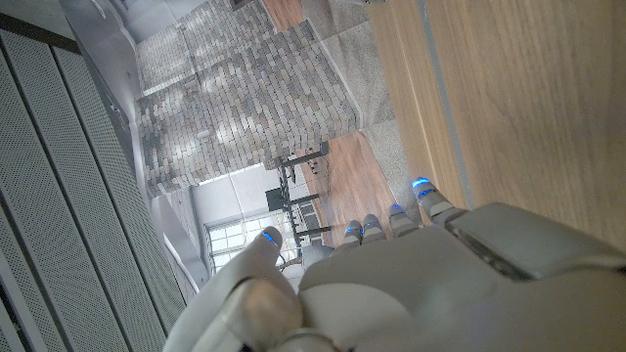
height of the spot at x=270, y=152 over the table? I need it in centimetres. 33.8 cm
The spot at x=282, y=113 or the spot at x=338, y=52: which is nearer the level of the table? The spot at x=338, y=52
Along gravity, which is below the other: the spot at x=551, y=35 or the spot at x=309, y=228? The spot at x=551, y=35
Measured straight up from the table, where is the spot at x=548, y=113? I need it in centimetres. 0.0 cm
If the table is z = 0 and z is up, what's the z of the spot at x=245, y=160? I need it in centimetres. 41.8 cm
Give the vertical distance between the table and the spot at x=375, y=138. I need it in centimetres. 5.0 cm
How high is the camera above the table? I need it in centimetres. 11.8 cm
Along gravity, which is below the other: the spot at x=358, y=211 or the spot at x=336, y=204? The spot at x=358, y=211
